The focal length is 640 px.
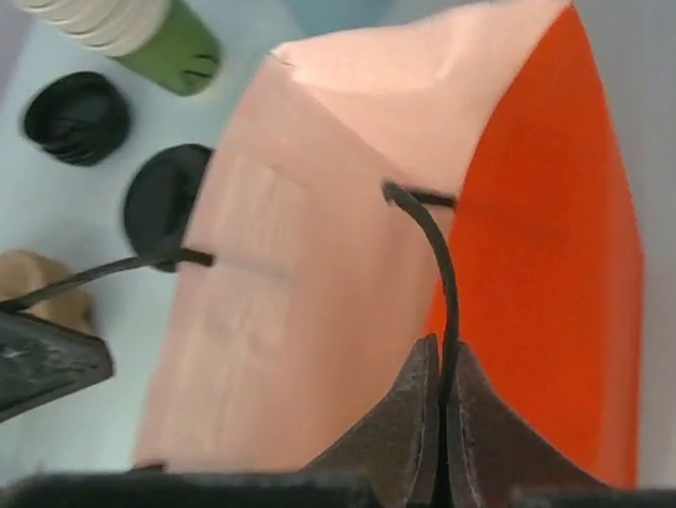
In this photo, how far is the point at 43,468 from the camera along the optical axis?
59.9 centimetres

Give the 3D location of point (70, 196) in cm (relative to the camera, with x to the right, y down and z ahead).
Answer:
(-25.7, -5.5, 68.0)

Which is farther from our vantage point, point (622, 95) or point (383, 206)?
point (622, 95)

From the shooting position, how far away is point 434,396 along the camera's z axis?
0.10 meters

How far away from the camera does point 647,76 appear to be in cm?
43.6

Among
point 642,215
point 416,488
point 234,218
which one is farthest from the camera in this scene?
point 642,215

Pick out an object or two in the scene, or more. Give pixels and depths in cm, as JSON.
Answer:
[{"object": "loose black lid", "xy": [79, 116], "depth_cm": 66.7}]

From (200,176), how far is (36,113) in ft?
1.02

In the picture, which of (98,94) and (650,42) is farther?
(98,94)

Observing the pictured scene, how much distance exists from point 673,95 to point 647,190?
7.3 cm

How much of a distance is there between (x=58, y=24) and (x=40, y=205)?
0.23m

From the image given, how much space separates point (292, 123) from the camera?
26.1cm

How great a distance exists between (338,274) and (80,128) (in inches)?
19.01

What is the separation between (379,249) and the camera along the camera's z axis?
0.27 metres

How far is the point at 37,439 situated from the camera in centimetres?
61.3

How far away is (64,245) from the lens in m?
0.67

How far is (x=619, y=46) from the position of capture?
453 millimetres

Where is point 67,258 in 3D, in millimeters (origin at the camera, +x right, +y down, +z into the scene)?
(-252, 5, 658)
